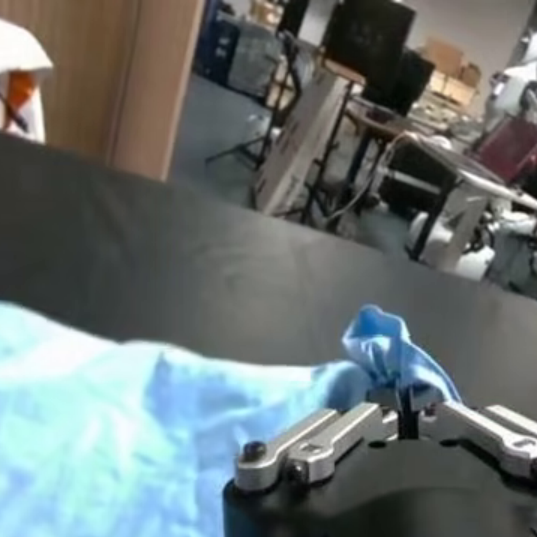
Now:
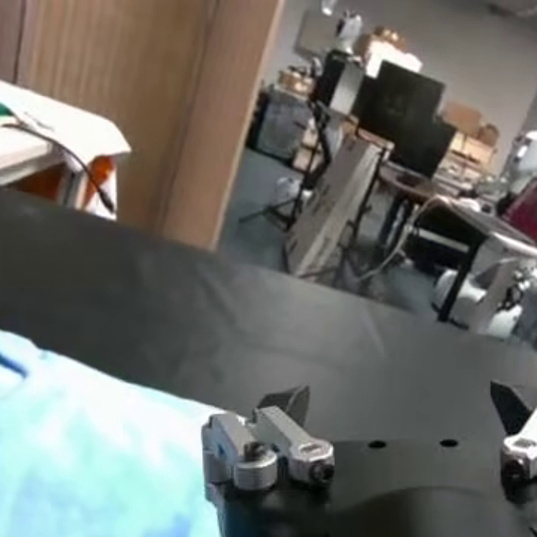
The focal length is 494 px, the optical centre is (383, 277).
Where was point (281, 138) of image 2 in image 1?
[252, 74]
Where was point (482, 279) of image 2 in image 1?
[453, 222]
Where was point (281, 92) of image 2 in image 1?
[252, 24]
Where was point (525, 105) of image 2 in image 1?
[510, 45]
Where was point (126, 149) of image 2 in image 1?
[47, 63]
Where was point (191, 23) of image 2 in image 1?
out of view
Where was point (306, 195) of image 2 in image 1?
[275, 133]
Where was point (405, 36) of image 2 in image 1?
out of view
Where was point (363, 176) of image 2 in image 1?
[331, 111]
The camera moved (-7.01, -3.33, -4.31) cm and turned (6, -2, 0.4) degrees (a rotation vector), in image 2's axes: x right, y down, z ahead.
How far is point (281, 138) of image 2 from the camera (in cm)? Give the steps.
In image 1: (252, 74)
Lens distortion: small
Corrected for the turn = (252, 74) rotated by (-6, 2, -0.4) degrees = (273, 134)
Disparity in x = 273 - 281 = -8 px, too small to triangulate
Depth: about 580.9 cm
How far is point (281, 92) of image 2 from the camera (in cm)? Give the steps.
In image 1: (252, 24)
Lens distortion: small
Corrected for the turn = (252, 24) rotated by (-6, 2, -0.4) degrees = (274, 89)
Disparity in x = 274 - 281 = -7 px, too small to triangulate
Depth: about 569.8 cm
